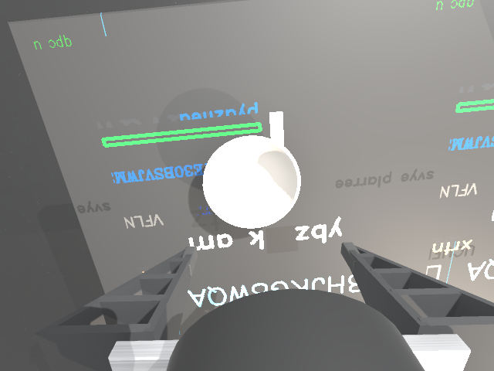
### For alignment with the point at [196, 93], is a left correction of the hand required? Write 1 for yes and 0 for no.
1

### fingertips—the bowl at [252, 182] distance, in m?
I'd put it at 0.123 m.

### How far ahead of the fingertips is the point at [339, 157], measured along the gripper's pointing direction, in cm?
Close to 12.9 cm.

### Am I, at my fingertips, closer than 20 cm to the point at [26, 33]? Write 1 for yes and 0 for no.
0

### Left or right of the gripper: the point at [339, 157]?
Right for the point at [339, 157].

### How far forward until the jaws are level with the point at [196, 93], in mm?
Something like 126 mm.

